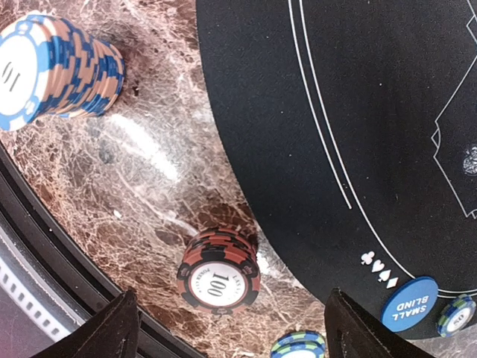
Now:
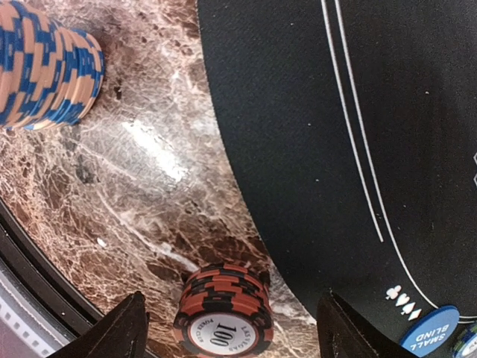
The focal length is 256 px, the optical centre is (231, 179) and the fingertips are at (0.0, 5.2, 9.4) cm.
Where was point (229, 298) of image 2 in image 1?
[222, 248]
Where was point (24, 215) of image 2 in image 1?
[48, 195]
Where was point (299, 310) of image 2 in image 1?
[284, 272]
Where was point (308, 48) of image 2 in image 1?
[281, 54]
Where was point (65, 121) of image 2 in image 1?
[95, 111]
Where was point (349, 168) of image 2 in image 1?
[316, 145]
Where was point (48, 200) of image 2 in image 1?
[72, 179]
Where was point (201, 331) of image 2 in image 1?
[200, 281]
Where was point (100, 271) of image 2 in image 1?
[115, 240]
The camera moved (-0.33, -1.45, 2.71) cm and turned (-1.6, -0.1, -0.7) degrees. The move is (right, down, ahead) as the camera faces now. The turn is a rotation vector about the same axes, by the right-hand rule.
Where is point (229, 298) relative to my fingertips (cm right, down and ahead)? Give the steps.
In image 1: (222, 248)
Lens distortion: too large to triangulate
Depth by eye ~ 8.3 cm
Right of the camera ~ -0.1 cm
Down from the camera ~ 4.2 cm
Offset = (right, down, depth) - fingertips = (-0.1, 4.2, 8.3) - (0.0, 5.2, 9.4) = (-0.1, -1.0, -1.1) cm
Would the fingertips close on that exact spot? maybe
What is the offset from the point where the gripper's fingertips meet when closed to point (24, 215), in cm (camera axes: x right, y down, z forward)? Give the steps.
In image 1: (48, 195)
Lens distortion: too large to triangulate
Depth by eye ~ 10.6 cm
Right of the camera ~ -11.2 cm
Down from the camera ~ 2.0 cm
Offset = (right, down, depth) - fingertips = (-11.2, 2.0, 10.6) - (0.0, 5.2, 9.4) = (-11.2, -3.2, 1.2) cm
Would the fingertips close on that exact spot? no
